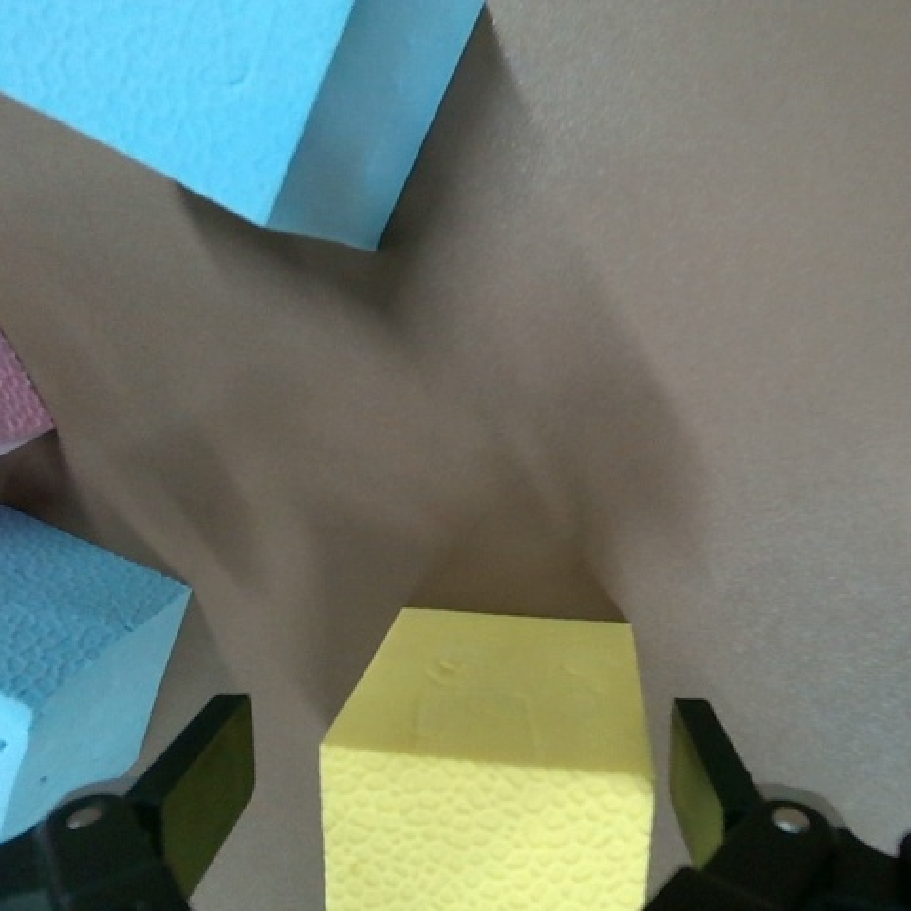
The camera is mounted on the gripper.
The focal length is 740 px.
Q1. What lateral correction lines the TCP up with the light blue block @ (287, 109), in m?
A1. 0.023 m left

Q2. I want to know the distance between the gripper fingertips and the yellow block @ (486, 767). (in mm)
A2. 36 mm

